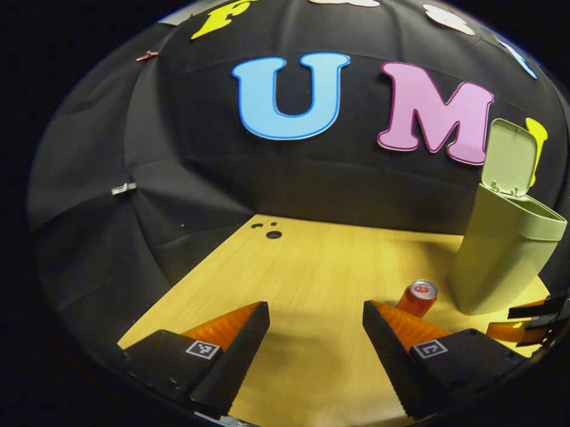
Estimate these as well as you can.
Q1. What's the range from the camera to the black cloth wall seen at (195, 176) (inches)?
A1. 26.8 inches.

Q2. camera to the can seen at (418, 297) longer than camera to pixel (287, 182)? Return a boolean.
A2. False

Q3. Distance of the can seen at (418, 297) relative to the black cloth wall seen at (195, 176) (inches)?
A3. Approximately 30.6 inches.

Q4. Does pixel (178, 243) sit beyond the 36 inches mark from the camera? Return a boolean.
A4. False

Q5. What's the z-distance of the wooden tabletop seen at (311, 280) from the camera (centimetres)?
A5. It's about 43.5 centimetres away.

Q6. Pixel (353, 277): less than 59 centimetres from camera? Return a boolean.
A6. True

